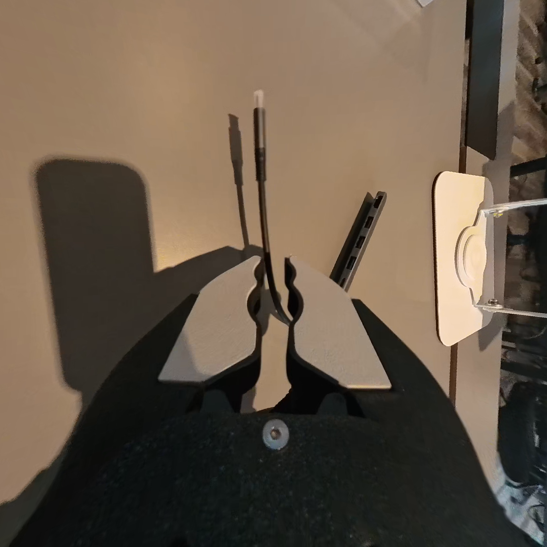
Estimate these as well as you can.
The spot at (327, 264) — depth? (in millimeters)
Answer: 205 millimeters
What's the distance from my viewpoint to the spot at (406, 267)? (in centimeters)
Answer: 26.1 centimeters
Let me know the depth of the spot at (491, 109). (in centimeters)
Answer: 34.8 centimeters
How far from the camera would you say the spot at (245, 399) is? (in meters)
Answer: 0.171 meters
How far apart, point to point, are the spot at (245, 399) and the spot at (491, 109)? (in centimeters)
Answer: 52.2 centimeters
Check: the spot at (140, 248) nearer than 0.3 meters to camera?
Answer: yes
